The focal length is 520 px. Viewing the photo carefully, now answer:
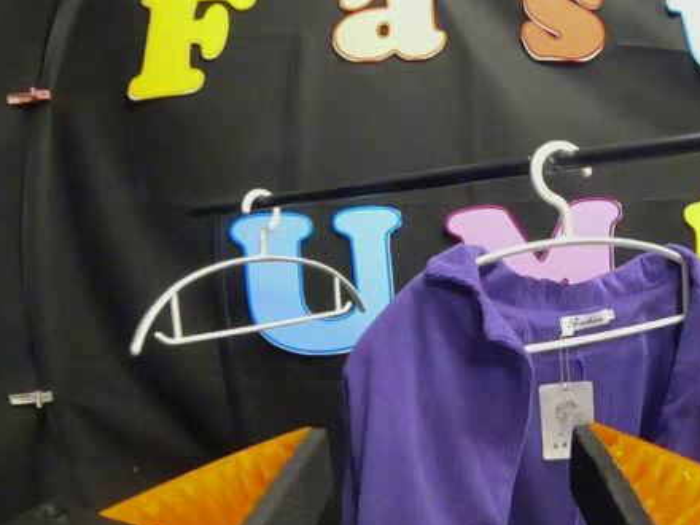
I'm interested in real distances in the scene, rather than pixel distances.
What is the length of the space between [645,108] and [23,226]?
139.3 cm

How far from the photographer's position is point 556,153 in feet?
1.336

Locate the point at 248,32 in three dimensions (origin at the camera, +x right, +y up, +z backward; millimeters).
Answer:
(-237, 539, -969)

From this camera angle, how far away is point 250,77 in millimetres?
971

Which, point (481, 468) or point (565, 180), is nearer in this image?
point (481, 468)

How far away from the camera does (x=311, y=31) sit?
96.3 cm

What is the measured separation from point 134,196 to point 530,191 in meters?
0.809

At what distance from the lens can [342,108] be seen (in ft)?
3.166

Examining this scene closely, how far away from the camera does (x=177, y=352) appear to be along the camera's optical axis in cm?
101.1

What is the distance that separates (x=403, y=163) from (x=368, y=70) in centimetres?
23.0

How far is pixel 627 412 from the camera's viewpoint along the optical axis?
0.435 meters

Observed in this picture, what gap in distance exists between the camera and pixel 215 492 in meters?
0.123

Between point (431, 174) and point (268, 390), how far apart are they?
27.06 inches

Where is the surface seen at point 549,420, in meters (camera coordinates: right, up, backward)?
(0.180, -0.177, -0.436)

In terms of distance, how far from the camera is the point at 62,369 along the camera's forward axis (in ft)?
3.284

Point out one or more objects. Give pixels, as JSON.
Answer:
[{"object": "bare hanger", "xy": [237, 293]}]

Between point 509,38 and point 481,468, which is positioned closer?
point 481,468
